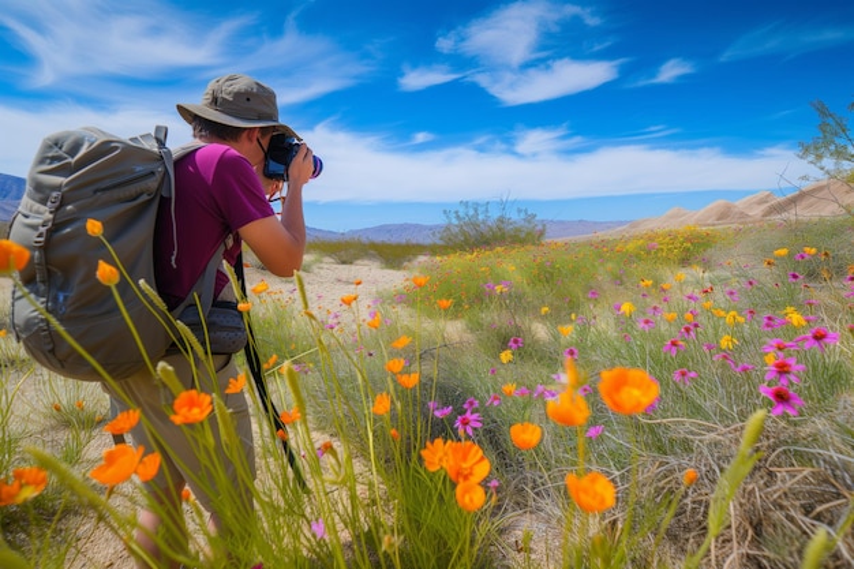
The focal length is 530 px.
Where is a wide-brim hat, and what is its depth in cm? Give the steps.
Position in the image: (238, 104)
Opposite edges: (179, 103), (299, 137)
Size in the image = sqrt((299 - 179)**2 + (137 - 103)**2) = 125 px
Physical size ~ 31.0 cm
Distance from the camera = focal length * physical size / size in the image = 530 * 31.0 / 125 = 131.4 cm
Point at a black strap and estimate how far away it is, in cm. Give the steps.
Position in the image: (259, 378)
Opposite edges: (238, 255), (303, 487)
Size in the image = sqrt((303 - 238)**2 + (487 - 255)**2) = 241 px
Physical size ~ 59.6 cm
Distance from the camera = focal length * physical size / size in the image = 530 * 59.6 / 241 = 131.1 cm
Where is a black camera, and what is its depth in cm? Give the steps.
Position in the image: (284, 157)
Opposite edges: (265, 153), (322, 164)
Size in the image = sqrt((322 - 265)**2 + (164 - 153)**2) = 58 px
Physical size ~ 15.7 cm
Distance from the camera = focal length * physical size / size in the image = 530 * 15.7 / 58 = 143.5 cm
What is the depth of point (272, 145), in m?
1.423
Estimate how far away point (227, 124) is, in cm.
128.1
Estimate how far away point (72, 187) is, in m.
0.982
